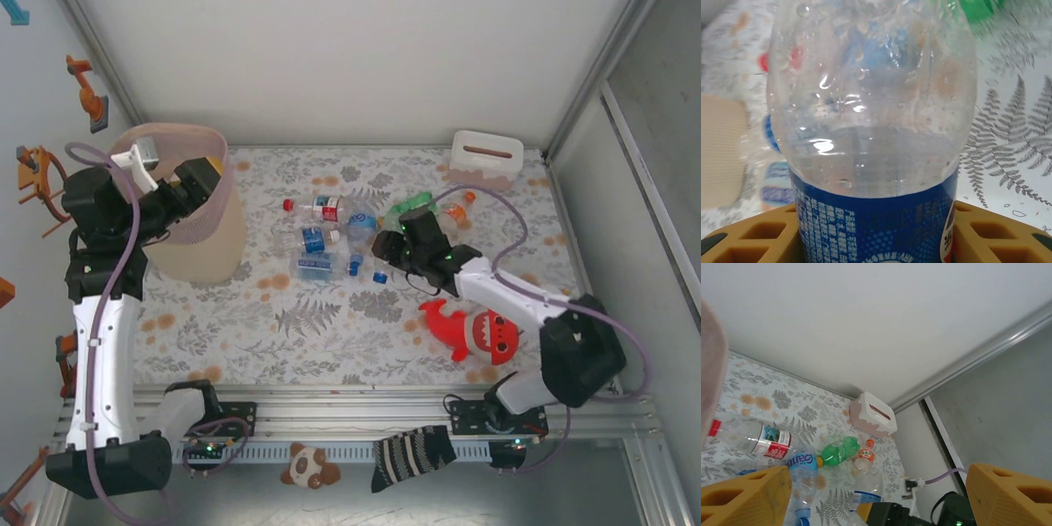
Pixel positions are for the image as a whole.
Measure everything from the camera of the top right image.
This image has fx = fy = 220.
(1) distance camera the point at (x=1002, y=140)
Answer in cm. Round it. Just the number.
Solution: 18
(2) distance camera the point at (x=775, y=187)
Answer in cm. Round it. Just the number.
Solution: 24
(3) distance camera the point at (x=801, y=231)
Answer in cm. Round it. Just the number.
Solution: 6
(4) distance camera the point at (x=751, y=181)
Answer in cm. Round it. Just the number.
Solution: 38
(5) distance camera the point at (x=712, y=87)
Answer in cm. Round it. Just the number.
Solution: 52
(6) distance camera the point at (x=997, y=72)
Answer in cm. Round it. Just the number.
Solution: 19
